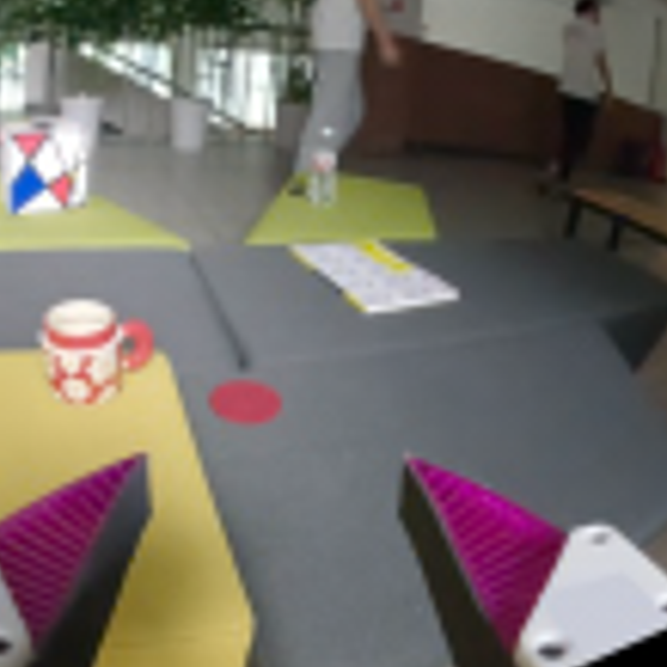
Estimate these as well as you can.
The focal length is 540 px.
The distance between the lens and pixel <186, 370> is 72 centimetres.
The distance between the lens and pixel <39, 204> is 116 centimetres.
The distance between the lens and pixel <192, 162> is 367 centimetres.
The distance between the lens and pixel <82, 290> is 87 centimetres.
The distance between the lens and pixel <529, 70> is 557 centimetres.
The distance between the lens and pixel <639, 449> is 69 centimetres.
